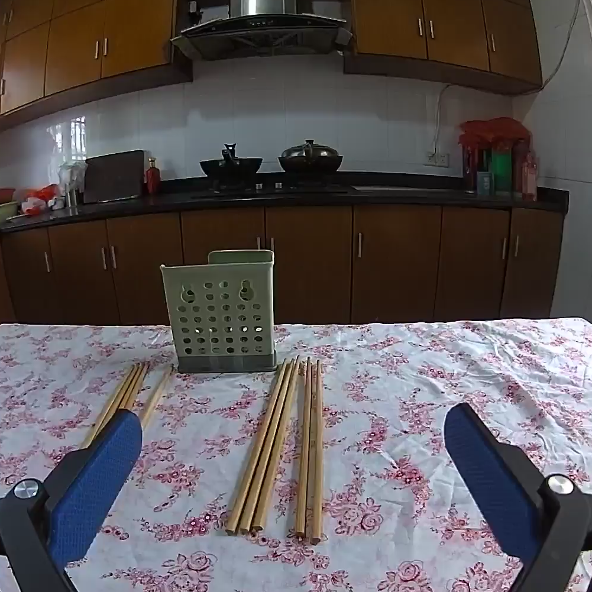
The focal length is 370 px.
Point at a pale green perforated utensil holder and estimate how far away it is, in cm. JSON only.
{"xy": [220, 306], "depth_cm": 40.7}
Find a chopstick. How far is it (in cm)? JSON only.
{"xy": [280, 373], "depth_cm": 42.3}
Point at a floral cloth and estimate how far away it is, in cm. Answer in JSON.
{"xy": [407, 573], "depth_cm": 18.4}
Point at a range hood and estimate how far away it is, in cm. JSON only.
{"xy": [263, 23], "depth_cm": 127.7}
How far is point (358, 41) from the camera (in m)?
1.361
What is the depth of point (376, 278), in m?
1.559
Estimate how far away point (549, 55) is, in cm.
122.9
